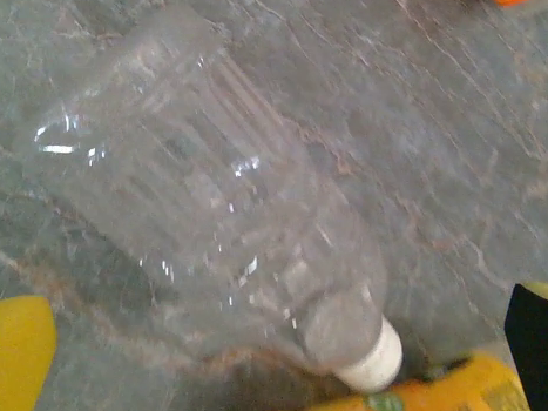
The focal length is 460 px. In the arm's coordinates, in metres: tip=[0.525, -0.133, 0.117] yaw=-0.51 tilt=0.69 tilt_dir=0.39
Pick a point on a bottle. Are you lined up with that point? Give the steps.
Bottle: at (162, 143)
Going straight down, the gripper lands at: (211, 269)
Error right in the image ≈ -0.018 m
Error up in the image ≈ 0.036 m
Image right, in the arm's axes = (cos(yaw), sin(yaw)) = (cos(-0.51), sin(-0.51)) = (0.873, -0.488)
Image up, in the arm's axes = (-sin(yaw), cos(yaw)) = (0.488, 0.873)
Move = error right × image right + error up × image up = -0.018 × (0.873, -0.488) + 0.036 × (0.488, 0.873) = (0.002, 0.040) m
New position = tip + move = (0.525, -0.133) + (0.002, 0.040) = (0.527, -0.093) m
Length of the move = √(0.002² + 0.040²) = 0.040 m
Lined up (within 0.02 m)? 0.040 ≥ 0.02, so no
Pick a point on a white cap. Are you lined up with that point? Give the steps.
White cap: at (370, 375)
Going straight down, the gripper lands at: (211, 269)
Error right in the image ≈ 0.068 m
Error up in the image ≈ -0.050 m
Image right, in the arm's axes = (cos(yaw), sin(yaw)) = (cos(-0.51), sin(-0.51)) = (0.873, -0.488)
Image up, in the arm's axes = (-sin(yaw), cos(yaw)) = (0.488, 0.873)
Move = error right × image right + error up × image up = 0.068 × (0.873, -0.488) + (-0.050) × (0.488, 0.873) = (0.035, -0.077) m
New position = tip + move = (0.525, -0.133) + (0.035, -0.077) = (0.560, -0.210) m
Length of the move = √(0.035² + (-0.077)²) = 0.085 m
Lined up (within 0.02 m)? 0.085 ≥ 0.02, so no
